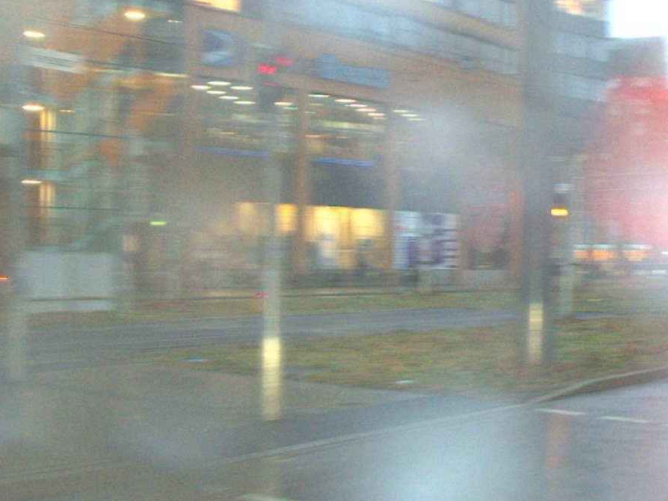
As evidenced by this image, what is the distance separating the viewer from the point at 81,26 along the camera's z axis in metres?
13.8

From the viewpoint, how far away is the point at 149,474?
811 centimetres

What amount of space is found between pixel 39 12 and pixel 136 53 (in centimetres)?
112

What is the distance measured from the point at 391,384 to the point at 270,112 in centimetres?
400

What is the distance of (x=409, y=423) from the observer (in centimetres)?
1081

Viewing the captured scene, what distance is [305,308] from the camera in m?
33.0

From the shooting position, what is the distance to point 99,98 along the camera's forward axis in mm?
13925

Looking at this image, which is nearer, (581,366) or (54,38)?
(54,38)

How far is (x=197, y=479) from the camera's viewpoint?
8312 millimetres

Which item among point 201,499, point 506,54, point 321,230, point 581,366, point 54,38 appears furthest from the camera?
point 321,230

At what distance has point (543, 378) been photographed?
14.0 meters

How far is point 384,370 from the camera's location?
15.1 m

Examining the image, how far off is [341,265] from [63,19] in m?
57.1

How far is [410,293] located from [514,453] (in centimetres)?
3223

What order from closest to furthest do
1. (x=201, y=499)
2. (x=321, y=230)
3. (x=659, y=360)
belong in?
1. (x=201, y=499)
2. (x=659, y=360)
3. (x=321, y=230)

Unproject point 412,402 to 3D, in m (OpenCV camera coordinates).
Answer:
(0.78, 1.44, 12.05)

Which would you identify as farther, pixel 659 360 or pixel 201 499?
pixel 659 360

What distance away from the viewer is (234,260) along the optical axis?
2555 inches

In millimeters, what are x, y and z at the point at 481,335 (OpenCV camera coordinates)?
(2691, 1474, 22038)

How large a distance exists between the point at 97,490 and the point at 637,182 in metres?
74.2

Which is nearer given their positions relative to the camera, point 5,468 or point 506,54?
point 5,468

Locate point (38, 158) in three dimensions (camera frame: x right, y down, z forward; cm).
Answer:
(-327, -98, 1376)

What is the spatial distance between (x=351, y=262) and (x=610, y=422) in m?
60.1
